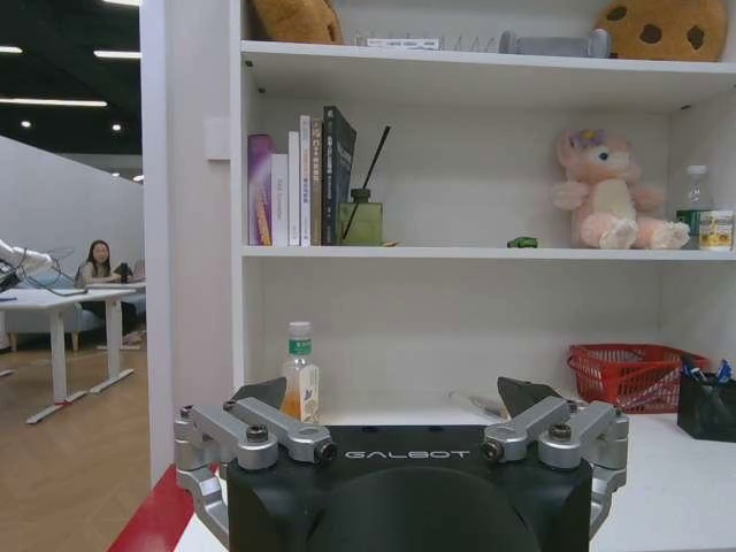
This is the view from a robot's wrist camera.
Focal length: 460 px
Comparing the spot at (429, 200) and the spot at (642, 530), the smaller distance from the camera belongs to the spot at (642, 530).
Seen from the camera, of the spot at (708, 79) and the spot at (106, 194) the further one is the spot at (106, 194).
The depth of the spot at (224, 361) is 104 centimetres.
